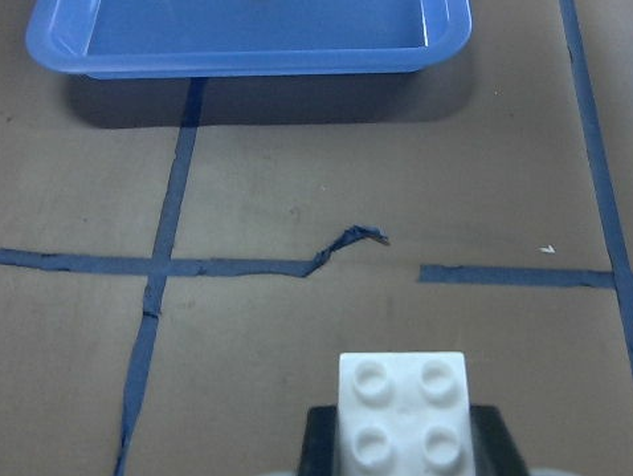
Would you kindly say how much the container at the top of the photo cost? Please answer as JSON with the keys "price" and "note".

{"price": null, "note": "The photo can't show what the container cost."}

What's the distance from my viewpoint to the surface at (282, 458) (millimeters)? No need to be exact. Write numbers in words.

Two hundred seventy-nine millimetres

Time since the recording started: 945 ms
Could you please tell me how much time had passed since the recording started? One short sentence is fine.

945 ms had passed since the recording started.

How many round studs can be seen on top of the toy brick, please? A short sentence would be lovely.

There are four round studs on top of the brick.

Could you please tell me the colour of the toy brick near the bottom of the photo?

White or light grey

